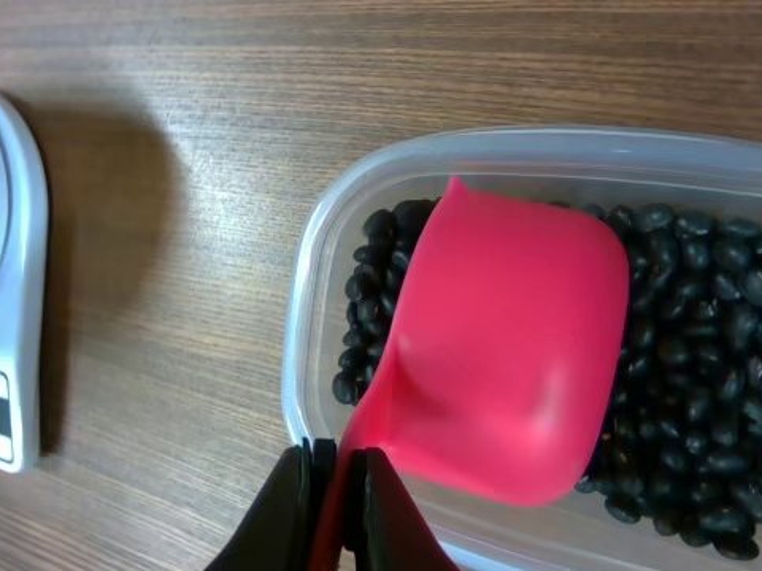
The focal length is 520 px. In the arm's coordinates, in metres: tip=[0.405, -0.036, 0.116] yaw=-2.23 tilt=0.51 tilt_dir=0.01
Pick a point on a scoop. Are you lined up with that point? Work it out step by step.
Scoop: at (480, 410)
Where the gripper would land: (334, 473)
Gap right in the image ≈ 0.023 m
Gap up in the image ≈ 0.004 m
Image right, in the arm's axes = (cos(yaw), sin(yaw)) = (cos(-2.23), sin(-2.23)) = (-0.612, -0.790)
Image up, in the arm's axes = (-sin(yaw), cos(yaw)) = (0.790, -0.612)
Move = gap right × image right + gap up × image up = 0.023 × (-0.612, -0.790) + 0.004 × (0.790, -0.612) = (-0.011, -0.021) m
New position = tip + move = (0.405, -0.036) + (-0.011, -0.021) = (0.394, -0.057) m
Length of the move = √((-0.011)² + (-0.021)²) = 0.024 m
Lined up (within 0.02 m)? 0.024 ≥ 0.02, so no
